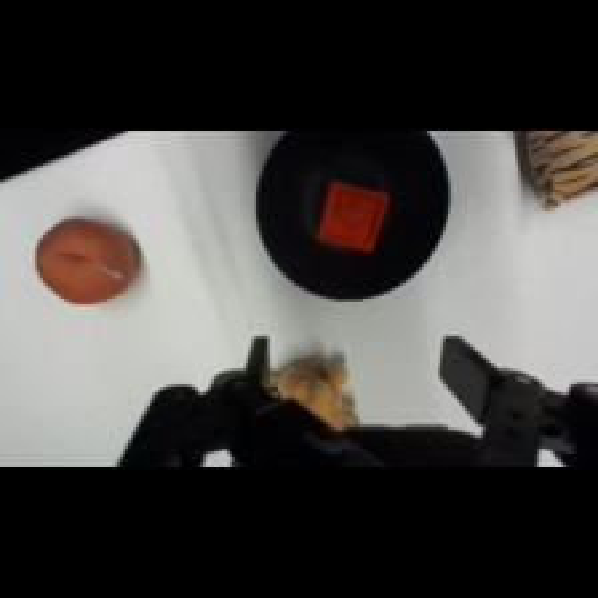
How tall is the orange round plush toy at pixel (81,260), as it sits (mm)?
76 mm
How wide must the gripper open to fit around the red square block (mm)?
54 mm
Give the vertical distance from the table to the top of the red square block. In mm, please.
53 mm
